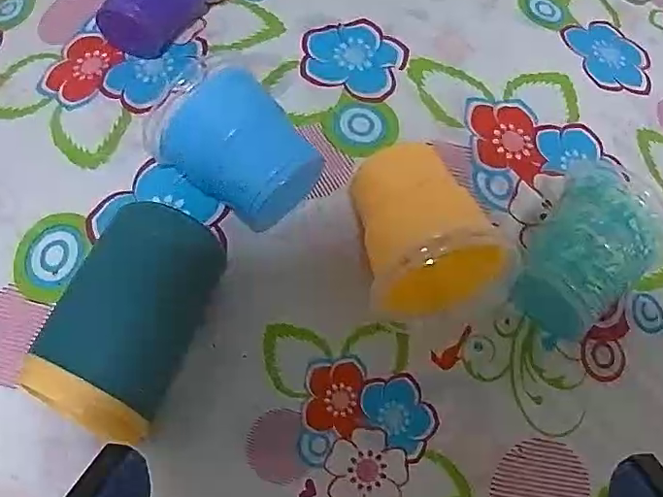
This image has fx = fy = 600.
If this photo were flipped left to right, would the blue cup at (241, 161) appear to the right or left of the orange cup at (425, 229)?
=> right
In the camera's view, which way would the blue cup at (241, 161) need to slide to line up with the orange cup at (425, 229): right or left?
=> right
